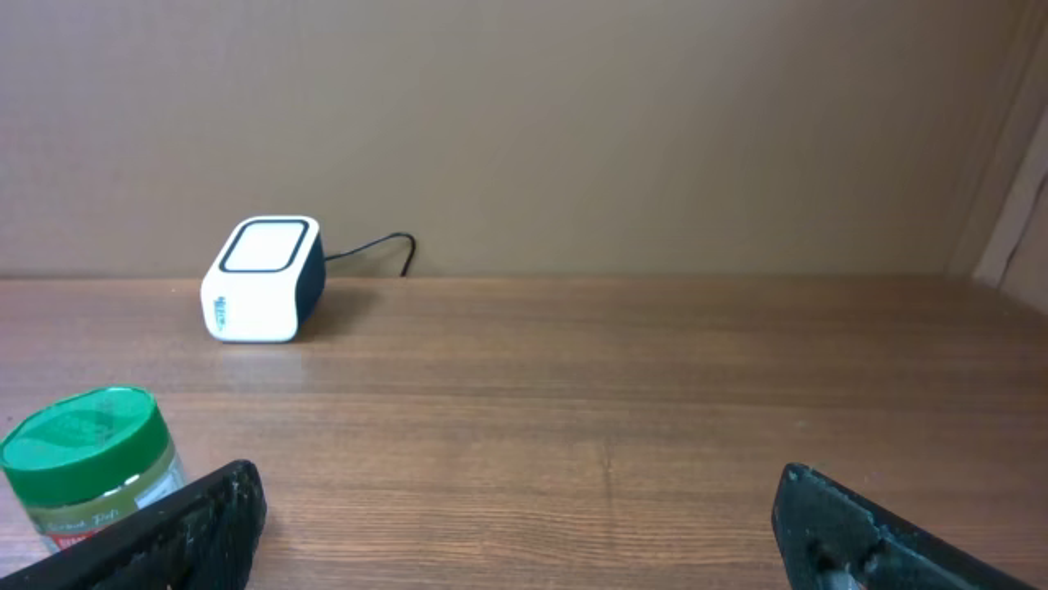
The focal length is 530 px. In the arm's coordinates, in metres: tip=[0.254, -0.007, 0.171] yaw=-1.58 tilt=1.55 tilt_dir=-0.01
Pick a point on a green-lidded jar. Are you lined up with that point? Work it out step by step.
Green-lidded jar: at (89, 458)
Spot straight below the gripper: below the picture
Error right in the picture ≈ -0.204 m
Error up in the picture ≈ 0.119 m
Picture right, in the arm's axes = (cos(yaw), sin(yaw)) = (cos(-1.58), sin(-1.58)) = (-0.009, -1.000)
Picture up, in the arm's axes = (-sin(yaw), cos(yaw)) = (1.000, -0.009)
Move = error right × picture right + error up × picture up = -0.204 × (-0.009, -1.000) + 0.119 × (1.000, -0.009) = (0.121, 0.203) m
Target = tip + move = (0.254, -0.007) + (0.121, 0.203) = (0.375, 0.196) m
Distance to move = √(0.121² + 0.203²) = 0.236 m
Lined up (within 0.02 m)? 0.236 ≥ 0.02, so no
